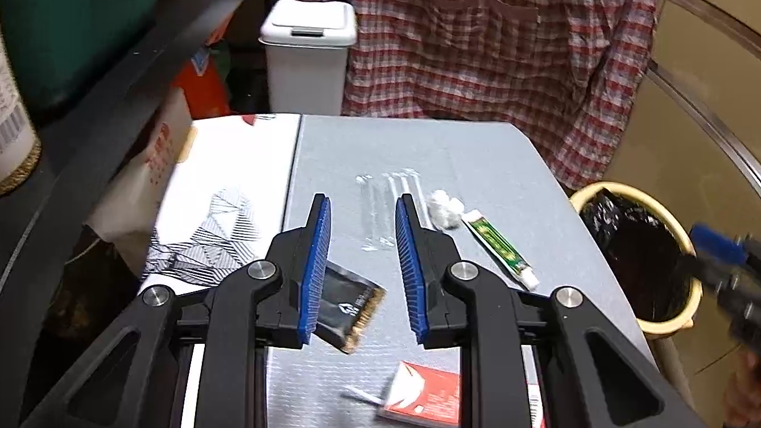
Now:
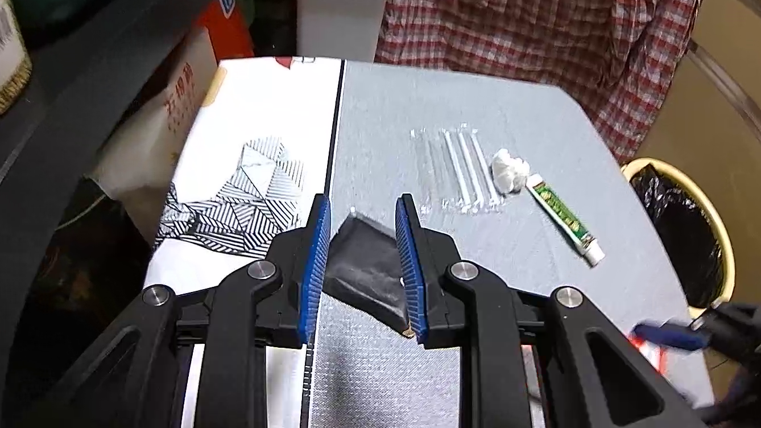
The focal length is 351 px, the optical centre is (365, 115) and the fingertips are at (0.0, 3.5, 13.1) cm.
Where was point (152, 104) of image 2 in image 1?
[135, 161]
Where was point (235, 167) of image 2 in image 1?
[206, 214]
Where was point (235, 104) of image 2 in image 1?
[206, 158]
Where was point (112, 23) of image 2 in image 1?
[99, 106]
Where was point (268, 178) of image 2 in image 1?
[233, 223]
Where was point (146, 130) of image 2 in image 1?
[132, 184]
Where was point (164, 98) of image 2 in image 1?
[145, 156]
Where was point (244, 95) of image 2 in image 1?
[214, 151]
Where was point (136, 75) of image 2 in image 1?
[123, 140]
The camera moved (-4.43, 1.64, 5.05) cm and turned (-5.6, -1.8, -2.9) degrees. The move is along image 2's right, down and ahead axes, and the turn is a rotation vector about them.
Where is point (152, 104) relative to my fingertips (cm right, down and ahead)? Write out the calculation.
In image 1: (135, 161)
Lens distortion: too large to triangulate
Depth by eye ~ 28.4 cm
Right of the camera ~ -19.9 cm
Down from the camera ~ -1.1 cm
Offset = (right, down, depth) - fingertips = (-19.9, -1.1, 28.4) - (0.0, 3.5, 13.1) = (-19.9, -4.6, 15.3) cm
Between the fingers? no
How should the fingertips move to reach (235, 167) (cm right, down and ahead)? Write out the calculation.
In image 1: (206, 214)
Lens distortion: too large to triangulate
Depth by eye ~ 28.1 cm
Right of the camera ~ -11.0 cm
Down from the camera ~ 4.3 cm
Offset = (right, down, depth) - fingertips = (-11.0, 4.3, 28.1) - (0.0, 3.5, 13.1) = (-11.0, 0.8, 15.0) cm
Between the fingers? no
